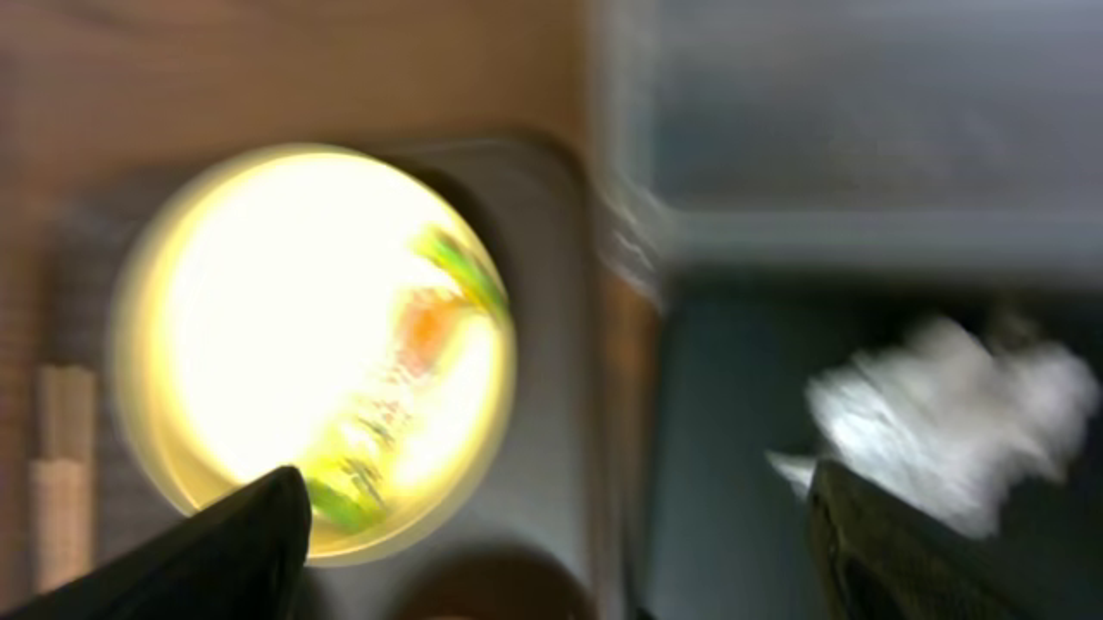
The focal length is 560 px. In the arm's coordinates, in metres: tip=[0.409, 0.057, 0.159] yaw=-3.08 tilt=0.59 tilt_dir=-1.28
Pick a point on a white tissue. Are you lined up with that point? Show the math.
White tissue: at (948, 421)
Where the gripper would land: (602, 435)
Error right in the picture ≈ 0.145 m
Error up in the picture ≈ 0.008 m
Picture right, in the arm's axes = (cos(yaw), sin(yaw)) = (cos(-3.08), sin(-3.08)) = (-0.998, -0.062)
Picture up, in the arm's axes = (-sin(yaw), cos(yaw)) = (0.062, -0.998)
Move = error right × picture right + error up × picture up = 0.145 × (-0.998, -0.062) + 0.008 × (0.062, -0.998) = (-0.144, -0.017) m
Target = tip + move = (0.409, 0.057) + (-0.144, -0.017) = (0.265, 0.040) m
Length of the move = √((-0.144)² + (-0.017)²) = 0.145 m
Lined up (within 0.02 m)? 0.145 ≥ 0.02, so no
